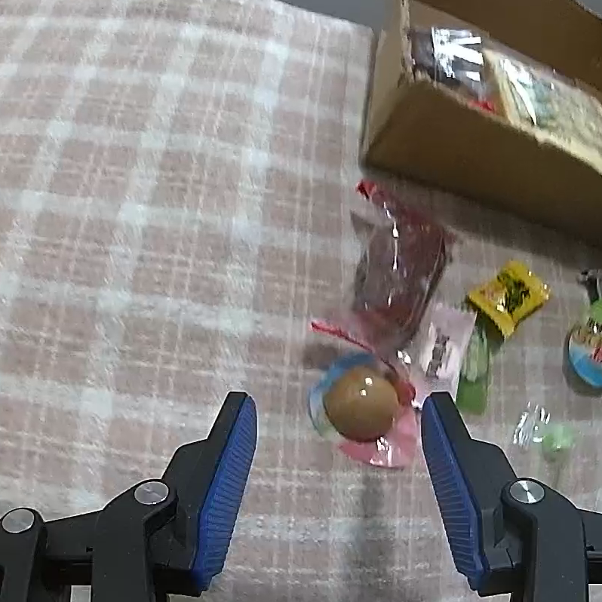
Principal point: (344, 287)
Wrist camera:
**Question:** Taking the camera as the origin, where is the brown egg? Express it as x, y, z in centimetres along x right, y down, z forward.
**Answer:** 0.9, 4.3, 16.9

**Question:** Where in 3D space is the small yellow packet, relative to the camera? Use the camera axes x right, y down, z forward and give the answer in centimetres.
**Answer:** 8.7, 0.4, 21.6

